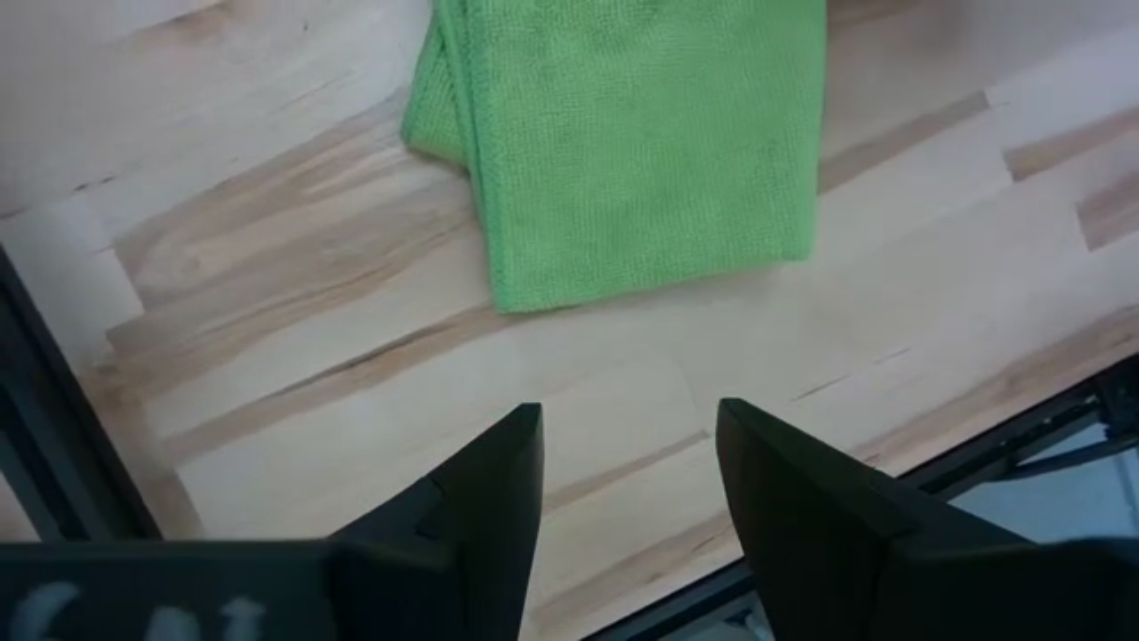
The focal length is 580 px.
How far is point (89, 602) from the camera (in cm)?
3.6
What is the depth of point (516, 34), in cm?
19.6
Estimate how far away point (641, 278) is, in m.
0.214
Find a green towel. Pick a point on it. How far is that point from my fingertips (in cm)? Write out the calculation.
Where the fingertips would meet: at (628, 427), depth ≈ 11.0 cm
Green towel: at (623, 113), depth ≈ 19.7 cm
Forward = object depth - fingertip depth = 19.7 - 11.0 = 8.7 cm
Right of the fingertips ≈ 0.7 cm
Down from the fingertips ≈ -9.2 cm
Straight-line distance = sqrt(forward^2 + right^2 + down^2) = sqrt(8.7^2 + 0.7^2 + (-9.2)^2) = 12.7 cm
